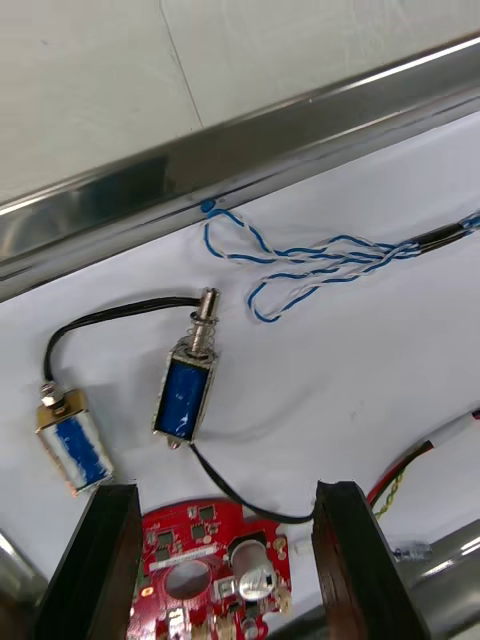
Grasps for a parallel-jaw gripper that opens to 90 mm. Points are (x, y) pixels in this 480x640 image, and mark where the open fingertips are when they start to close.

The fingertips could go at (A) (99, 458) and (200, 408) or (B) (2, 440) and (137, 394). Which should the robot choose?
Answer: B

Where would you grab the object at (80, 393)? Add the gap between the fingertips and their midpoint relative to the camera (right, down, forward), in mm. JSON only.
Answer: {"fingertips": [[19, 447], [131, 402]], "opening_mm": 40, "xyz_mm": [-52, 39, 133]}

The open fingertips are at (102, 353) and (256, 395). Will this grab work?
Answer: Yes

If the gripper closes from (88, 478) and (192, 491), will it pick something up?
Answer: No

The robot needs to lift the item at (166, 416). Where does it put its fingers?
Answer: [[131, 353], [240, 380]]

